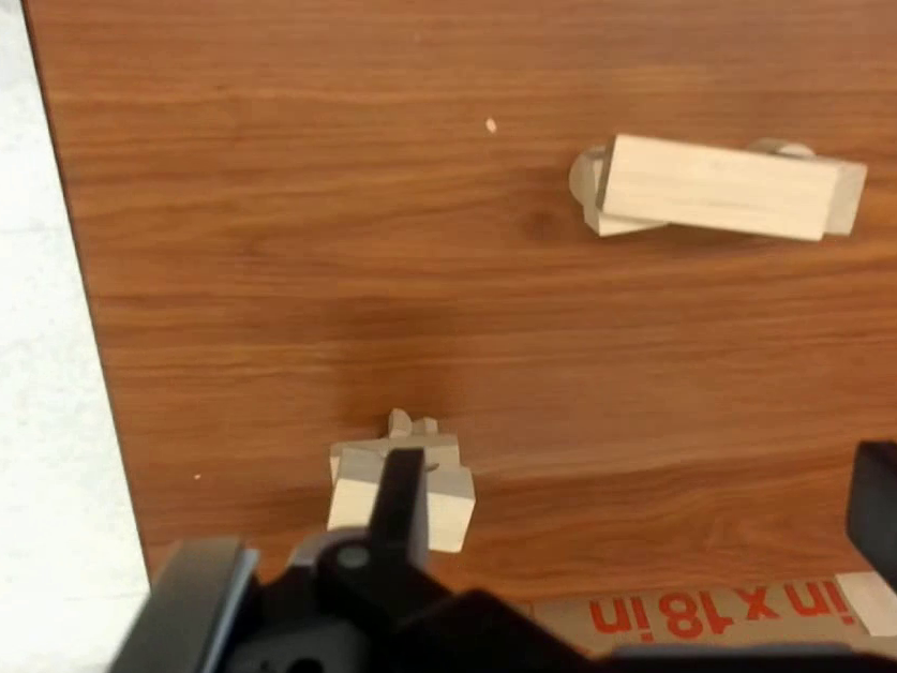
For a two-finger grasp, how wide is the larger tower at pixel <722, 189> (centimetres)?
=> It measures about 3.0 cm.
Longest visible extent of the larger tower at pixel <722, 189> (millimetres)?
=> Approximately 123 mm.
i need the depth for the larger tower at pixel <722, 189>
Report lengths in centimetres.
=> About 29.5 cm.
